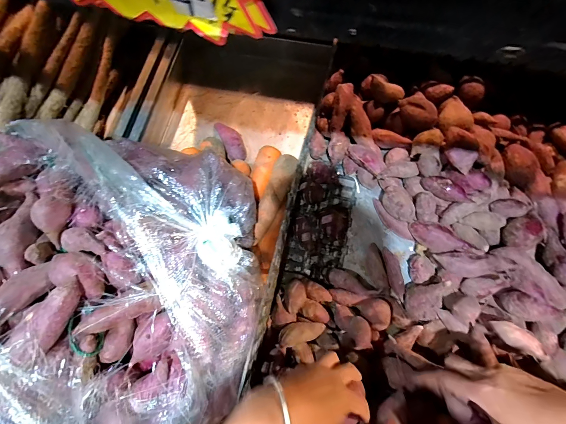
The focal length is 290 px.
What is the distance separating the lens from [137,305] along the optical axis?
13.52 inches

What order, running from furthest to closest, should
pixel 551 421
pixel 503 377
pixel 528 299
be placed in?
pixel 528 299 > pixel 503 377 > pixel 551 421

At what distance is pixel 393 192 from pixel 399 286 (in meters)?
0.16

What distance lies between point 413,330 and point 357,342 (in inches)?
4.05

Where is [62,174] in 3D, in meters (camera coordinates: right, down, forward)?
(-0.306, -0.053, 0.397)

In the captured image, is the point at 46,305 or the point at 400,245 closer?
the point at 46,305

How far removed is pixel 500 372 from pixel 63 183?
57.7 cm

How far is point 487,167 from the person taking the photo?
486mm

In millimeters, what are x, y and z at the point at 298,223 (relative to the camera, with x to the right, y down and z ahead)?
(27, 21, 510)

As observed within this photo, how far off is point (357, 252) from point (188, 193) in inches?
12.49

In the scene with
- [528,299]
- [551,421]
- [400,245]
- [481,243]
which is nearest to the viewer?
[551,421]

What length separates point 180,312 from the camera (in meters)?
0.34

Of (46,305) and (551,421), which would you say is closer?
(551,421)

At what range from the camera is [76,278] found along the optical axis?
336 mm

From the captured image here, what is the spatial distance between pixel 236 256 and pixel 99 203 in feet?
0.61

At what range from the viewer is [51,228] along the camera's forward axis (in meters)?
0.36

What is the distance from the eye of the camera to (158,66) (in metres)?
0.59

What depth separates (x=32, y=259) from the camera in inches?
13.82

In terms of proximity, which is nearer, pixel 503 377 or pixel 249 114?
pixel 503 377

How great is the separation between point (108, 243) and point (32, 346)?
0.12 metres

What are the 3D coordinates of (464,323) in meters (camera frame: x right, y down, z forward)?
(0.267, 0.164, 0.420)

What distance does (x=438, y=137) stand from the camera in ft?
1.58

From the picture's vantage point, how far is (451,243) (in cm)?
46.1
